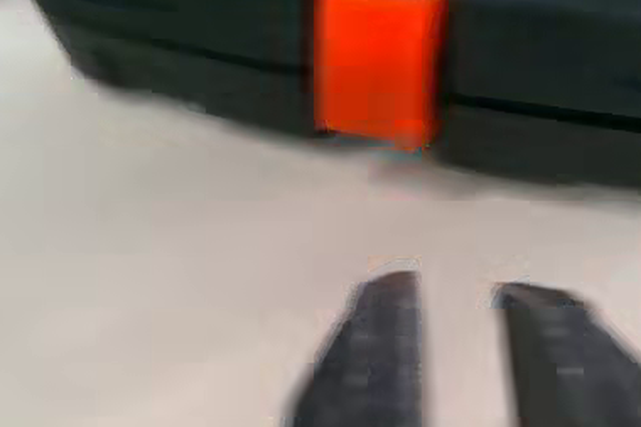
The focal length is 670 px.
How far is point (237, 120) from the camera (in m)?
0.207
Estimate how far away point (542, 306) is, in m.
0.095
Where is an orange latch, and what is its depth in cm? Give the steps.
Location: (375, 37)
Opposite edges: (315, 58), (438, 68)
Span in the image = sqrt((438 - 315)^2 + (68 - 58)^2) = 123 px
Physical span: about 3.0 cm
Depth = focal length * physical span / span in the image = 670 * 3.0 / 123 = 16.3 cm
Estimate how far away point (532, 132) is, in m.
0.172
